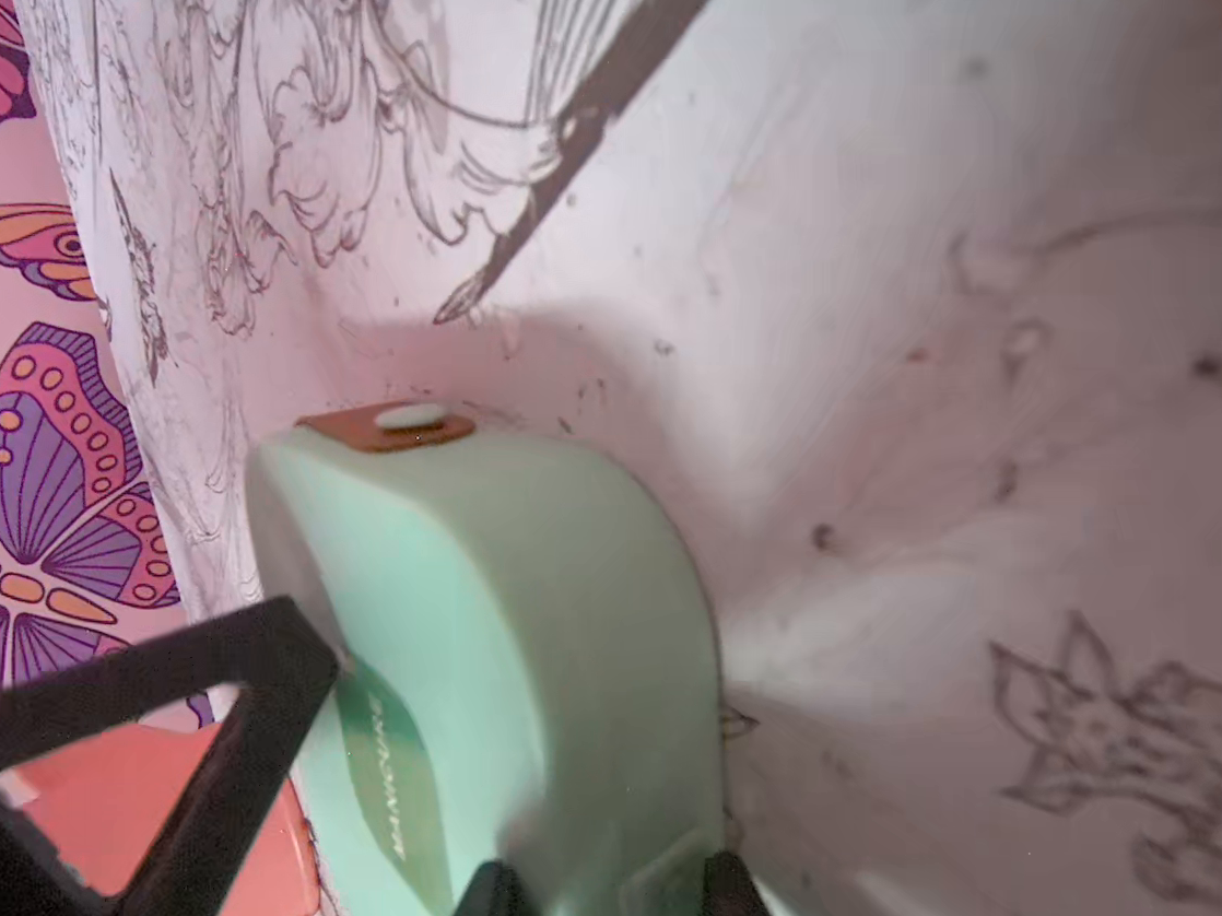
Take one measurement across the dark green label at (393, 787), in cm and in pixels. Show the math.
True size: about 3.8 cm
Edge pixels: (370, 669), (415, 895)
Size in pixels = sqrt((415 - 370)^2 + (895 - 669)^2) = 230 px
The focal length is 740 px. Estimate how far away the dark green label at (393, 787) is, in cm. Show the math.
Distance = focal length * true size / size in pixels = 740 * 3.8 / 230 = 12.2 cm
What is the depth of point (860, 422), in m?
0.072
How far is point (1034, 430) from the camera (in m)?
0.061
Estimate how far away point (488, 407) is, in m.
0.126
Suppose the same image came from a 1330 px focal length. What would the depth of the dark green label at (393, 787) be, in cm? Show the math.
Distance = focal length * true size / size in pixels = 1330 * 3.8 / 230 = 22.0 cm
